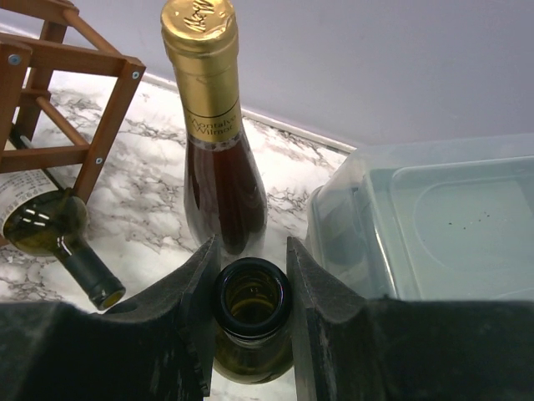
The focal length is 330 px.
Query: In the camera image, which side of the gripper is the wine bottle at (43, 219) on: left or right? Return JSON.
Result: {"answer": "left"}
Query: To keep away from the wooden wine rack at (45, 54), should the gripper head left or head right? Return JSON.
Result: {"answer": "right"}
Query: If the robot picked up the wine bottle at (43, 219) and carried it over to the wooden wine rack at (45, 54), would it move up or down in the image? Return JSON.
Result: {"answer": "up"}
